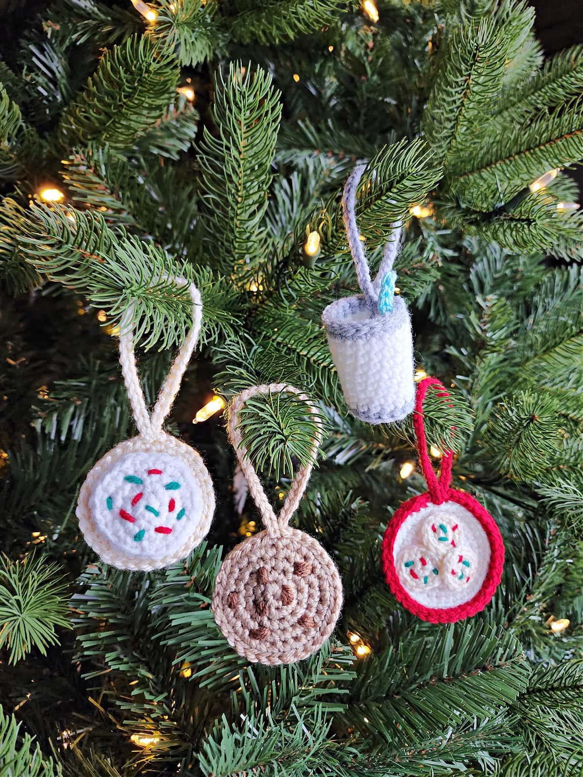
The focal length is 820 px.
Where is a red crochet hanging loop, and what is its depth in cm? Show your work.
Position in the image: (422, 446)
Edge pixels: (423, 379), (439, 503)
Apparent size = sqrt((439 - 423)^2 + (503 - 379)^2) = 125 px
True size: about 6.7 cm
Depth = focal length * true size / apparent size = 820 * 6.7 / 125 = 44.0 cm
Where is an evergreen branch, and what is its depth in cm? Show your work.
Position in the image: (239, 166)
Edge pixels: (231, 270), (248, 67)
Apparent size = sqrt((248 - 231)^2 + (270 - 67)^2) = 204 px
True size: about 9.8 cm
Depth = focal length * true size / apparent size = 820 * 9.8 / 204 = 39.4 cm
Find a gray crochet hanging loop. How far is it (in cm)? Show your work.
Position in the image: (356, 245)
Edge pixels: (351, 173), (385, 312)
Apparent size = sqrt((385 - 351)^2 + (312 - 173)^2) = 143 px
True size: about 6.5 cm
Depth = focal length * true size / apparent size = 820 * 6.5 / 143 = 37.3 cm
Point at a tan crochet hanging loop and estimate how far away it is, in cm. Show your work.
Position in the image: (248, 467)
Edge pixels: (263, 384), (282, 532)
Apparent size = sqrt((282 - 263)^2 + (532 - 384)^2) = 149 px
True size: about 7.3 cm
Depth = focal length * true size / apparent size = 820 * 7.3 / 149 = 40.2 cm
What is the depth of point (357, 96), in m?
0.532
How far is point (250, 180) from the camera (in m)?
0.393
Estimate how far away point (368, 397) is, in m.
0.369
